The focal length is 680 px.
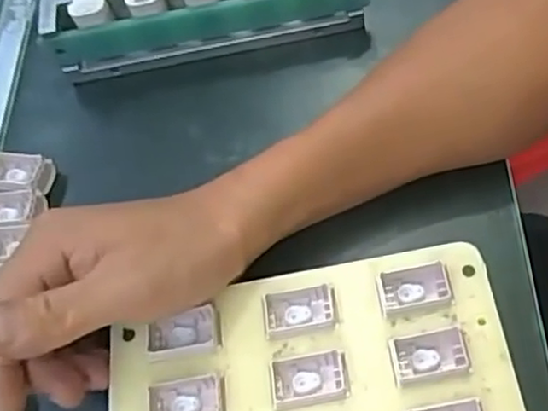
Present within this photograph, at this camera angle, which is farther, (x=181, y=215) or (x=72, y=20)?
(x=72, y=20)

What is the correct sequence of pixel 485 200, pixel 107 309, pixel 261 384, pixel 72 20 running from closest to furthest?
pixel 107 309
pixel 261 384
pixel 485 200
pixel 72 20

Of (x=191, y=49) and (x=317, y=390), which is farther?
(x=191, y=49)

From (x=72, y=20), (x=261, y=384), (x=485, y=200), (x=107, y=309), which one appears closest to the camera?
(x=107, y=309)

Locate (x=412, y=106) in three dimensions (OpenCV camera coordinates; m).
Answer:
(0.069, -0.050, 0.330)

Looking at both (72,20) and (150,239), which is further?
(72,20)

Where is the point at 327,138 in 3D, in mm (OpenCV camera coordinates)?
(26, -33, 327)

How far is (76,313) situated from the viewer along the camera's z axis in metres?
0.27

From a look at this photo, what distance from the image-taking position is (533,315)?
33.3 centimetres

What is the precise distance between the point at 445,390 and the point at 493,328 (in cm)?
3.6

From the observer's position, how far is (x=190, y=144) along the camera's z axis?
41.2 cm

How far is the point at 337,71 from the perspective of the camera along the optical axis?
0.42 metres

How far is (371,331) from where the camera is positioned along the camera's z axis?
311 millimetres

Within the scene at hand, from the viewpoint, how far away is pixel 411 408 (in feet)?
0.95

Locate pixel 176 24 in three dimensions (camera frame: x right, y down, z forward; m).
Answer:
(-0.058, -0.109, 0.415)

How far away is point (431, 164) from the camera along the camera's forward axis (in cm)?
34.6

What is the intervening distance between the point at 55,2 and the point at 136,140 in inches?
3.65

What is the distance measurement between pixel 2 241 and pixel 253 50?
0.598ft

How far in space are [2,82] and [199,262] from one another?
236 mm

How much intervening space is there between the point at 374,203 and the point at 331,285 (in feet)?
0.19

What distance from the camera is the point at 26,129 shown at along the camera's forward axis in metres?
0.44

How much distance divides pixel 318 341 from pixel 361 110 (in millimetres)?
113

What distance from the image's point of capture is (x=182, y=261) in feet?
0.96
